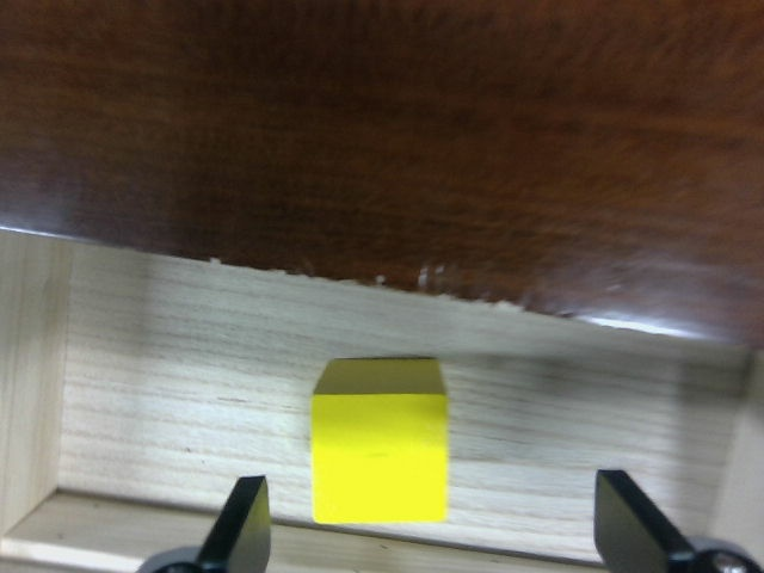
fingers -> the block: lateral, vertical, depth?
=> Left 15 mm, then up 8 mm, then forward 41 mm
